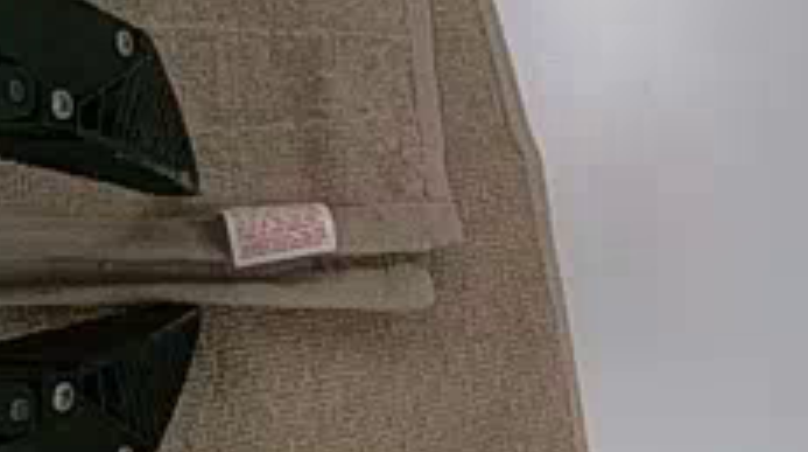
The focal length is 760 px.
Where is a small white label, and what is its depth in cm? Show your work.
Position in the image: (281, 233)
Opposite edges: (229, 239), (333, 222)
Size in pixels = sqrt((333 - 229)^2 + (239 - 222)^2) = 105 px
True size ≈ 3.0 cm
Depth = focal length * true size / size in pixels = 760 * 3.0 / 105 = 21.7 cm
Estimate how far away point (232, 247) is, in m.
0.208
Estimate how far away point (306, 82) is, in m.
0.235
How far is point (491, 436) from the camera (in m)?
0.241
